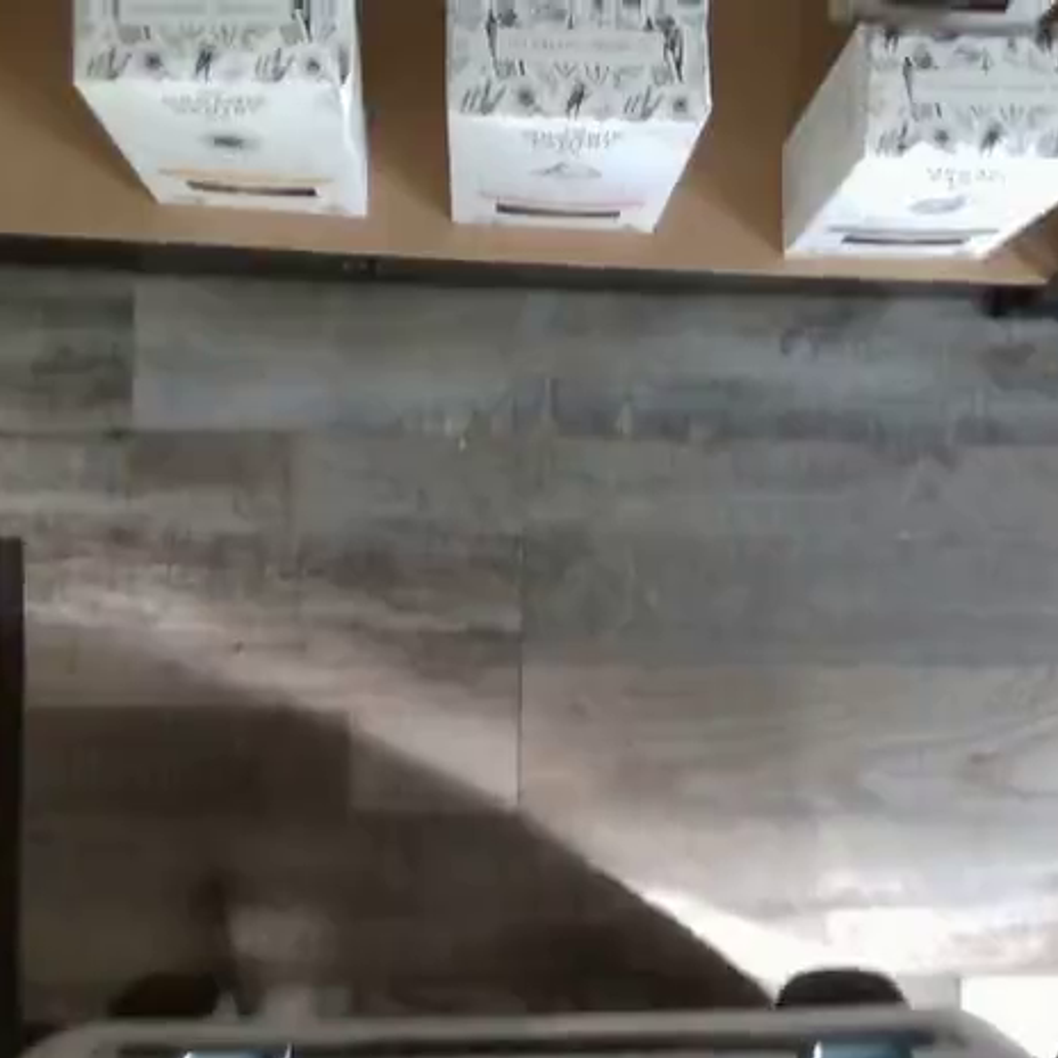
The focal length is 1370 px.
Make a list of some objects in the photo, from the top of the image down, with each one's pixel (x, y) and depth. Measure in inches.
1. white cardboard box: [238, 103], 25.5 in
2. white cardboard box: [564, 112], 25.0 in

